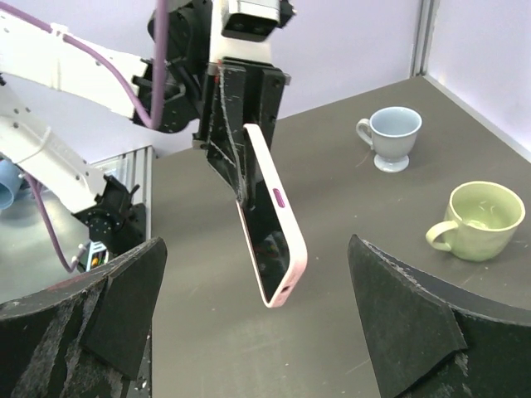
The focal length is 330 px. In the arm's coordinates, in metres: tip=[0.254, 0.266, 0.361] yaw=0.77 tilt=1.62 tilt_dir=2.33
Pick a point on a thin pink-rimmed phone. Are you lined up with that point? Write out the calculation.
Thin pink-rimmed phone: pixel (275, 240)
Spot straight below the gripper: below the picture
Gap right in the picture ~ 0.001 m
Gap up in the picture ~ 0.048 m
Picture right, in the arm's axes = (cos(yaw), sin(yaw)) = (cos(0.77), sin(0.77)) = (0.718, 0.696)
Picture up, in the arm's axes = (-sin(yaw), cos(yaw)) = (-0.696, 0.718)
Move = gap right * picture right + gap up * picture up = 0.001 * (0.718, 0.696) + 0.048 * (-0.696, 0.718) = (-0.033, 0.035) m
New position = tip + move = (0.254, 0.266) + (-0.033, 0.035) = (0.221, 0.301) m
Distance to move = sqrt((-0.033)**2 + 0.035**2) = 0.048 m
Lined up (within 0.02 m)? 0.048 >= 0.02, so no
